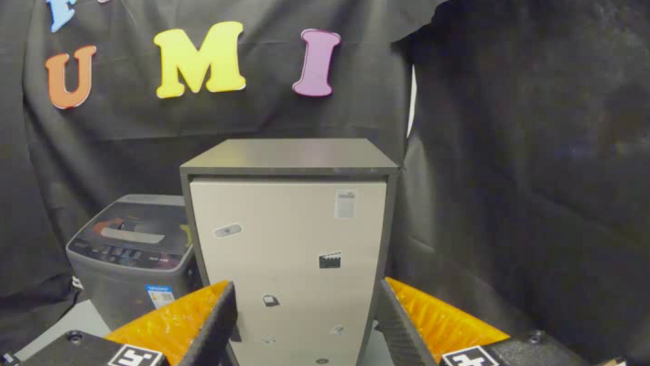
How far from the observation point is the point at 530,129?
0.507m

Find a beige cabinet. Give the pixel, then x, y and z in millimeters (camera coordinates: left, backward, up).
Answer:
(291,267), at (67, -589, -198)

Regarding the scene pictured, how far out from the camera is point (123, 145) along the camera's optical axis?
1.058 meters

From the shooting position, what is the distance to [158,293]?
1.882 ft

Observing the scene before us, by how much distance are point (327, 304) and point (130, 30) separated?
130.2cm

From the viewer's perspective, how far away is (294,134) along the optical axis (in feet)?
3.863

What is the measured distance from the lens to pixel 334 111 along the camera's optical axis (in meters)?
1.159

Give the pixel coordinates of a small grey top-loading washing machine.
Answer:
[138, 258]

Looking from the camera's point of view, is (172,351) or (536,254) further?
(536,254)

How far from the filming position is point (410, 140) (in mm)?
1108

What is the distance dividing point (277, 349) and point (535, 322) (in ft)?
2.237

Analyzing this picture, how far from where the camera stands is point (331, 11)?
974mm

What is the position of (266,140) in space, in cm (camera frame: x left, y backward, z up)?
(14.7, -74.3, 12.2)

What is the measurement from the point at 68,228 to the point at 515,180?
1.840 meters

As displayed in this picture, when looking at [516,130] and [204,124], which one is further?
[204,124]

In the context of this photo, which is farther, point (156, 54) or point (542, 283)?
point (156, 54)

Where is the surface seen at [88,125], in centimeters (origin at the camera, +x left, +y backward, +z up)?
(103.2, -99.2, 28.7)

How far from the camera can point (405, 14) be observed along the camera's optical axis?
2.693ft

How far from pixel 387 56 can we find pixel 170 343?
45.29 inches
